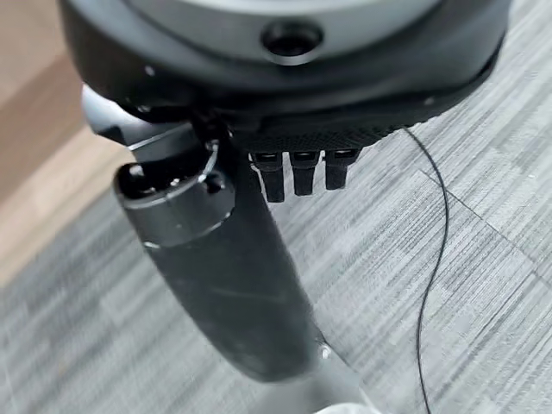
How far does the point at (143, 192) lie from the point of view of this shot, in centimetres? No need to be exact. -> around 8 centimetres
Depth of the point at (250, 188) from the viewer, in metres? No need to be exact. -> around 0.08 metres
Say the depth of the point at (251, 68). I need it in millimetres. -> around 48 millimetres
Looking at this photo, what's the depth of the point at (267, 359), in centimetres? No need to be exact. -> around 12 centimetres
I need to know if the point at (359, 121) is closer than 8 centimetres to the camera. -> yes
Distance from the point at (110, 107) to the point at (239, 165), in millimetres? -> around 34 millimetres
